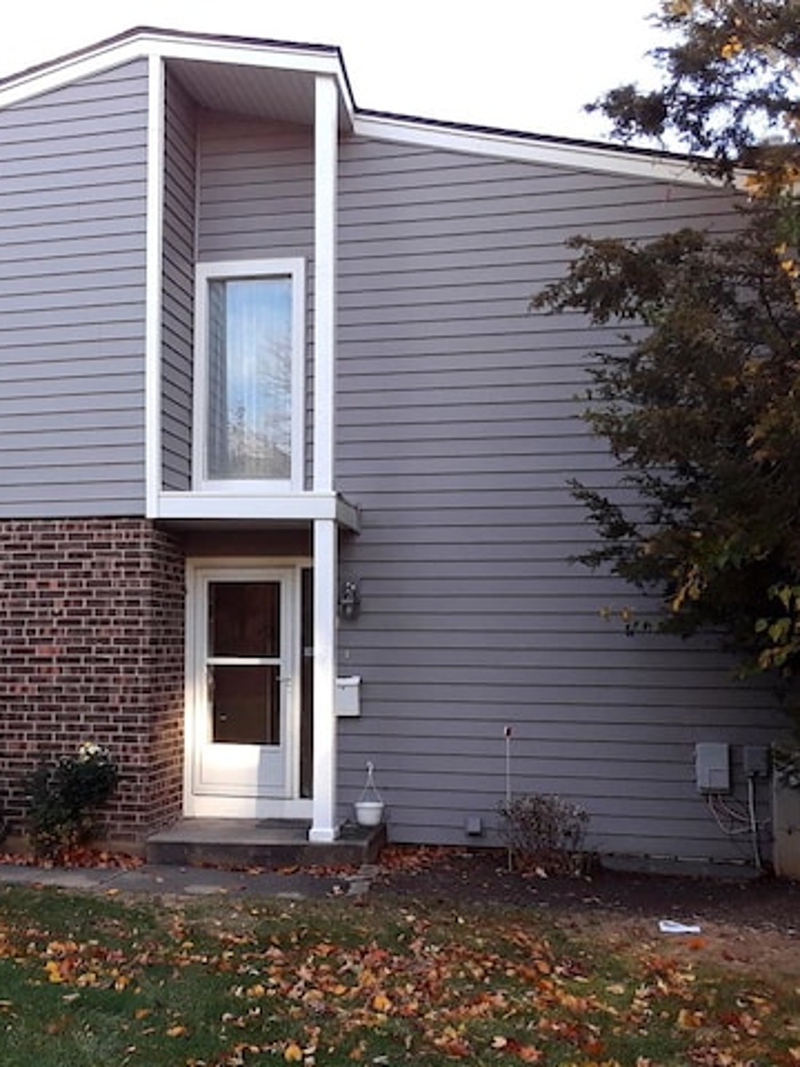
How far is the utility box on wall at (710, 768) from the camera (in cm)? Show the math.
Edge pixels: (712, 742), (712, 794)
Physical size ≈ 38.5 cm
Size in pixels = 794 - 742 = 52 px
Focal length ≈ 1240 px
Depth = focal length * physical size / size in pixels = 1240 * 38.5 / 52 = 918.1 cm
